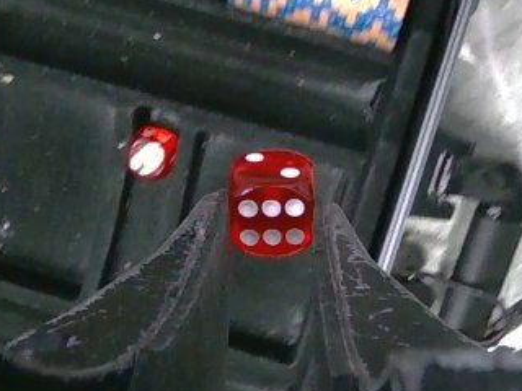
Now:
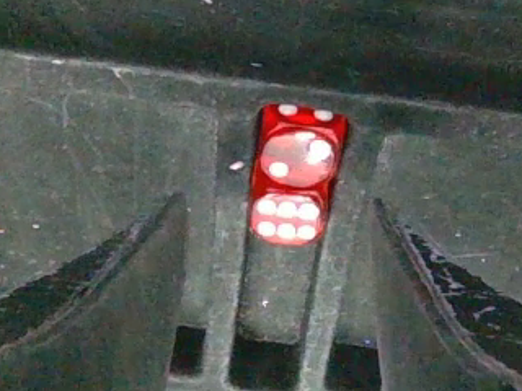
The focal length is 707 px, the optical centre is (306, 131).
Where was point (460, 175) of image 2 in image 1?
hidden
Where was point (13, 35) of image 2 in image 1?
[29, 56]
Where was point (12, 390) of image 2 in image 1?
on the gripper
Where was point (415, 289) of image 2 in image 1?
on the gripper
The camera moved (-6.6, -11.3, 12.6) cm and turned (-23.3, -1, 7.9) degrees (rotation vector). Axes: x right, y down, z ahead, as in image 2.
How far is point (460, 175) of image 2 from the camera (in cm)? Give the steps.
Match in image 1: hidden, so can't triangulate
Estimated depth ≈ 17.5 cm
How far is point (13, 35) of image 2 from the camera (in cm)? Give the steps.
Match in image 1: (29, 56)
Lens distortion: small
With the camera's turn undone = (29, 56) rotated by (23.3, 1, -7.9) degrees = (-21, -218)
Parallax in y = -218 - 35 = -253 px
Pixels from centre = -218 - 131 = -349 px
Depth = (focal length · move down - pixels from centre · move ahead) / parallax = (707 · (-11.3) - (-349) · 12.6) / (-253) = (-7989.1 - (-4397.4)) / (-253) = -3591.7 / (-253) = 14.2 cm
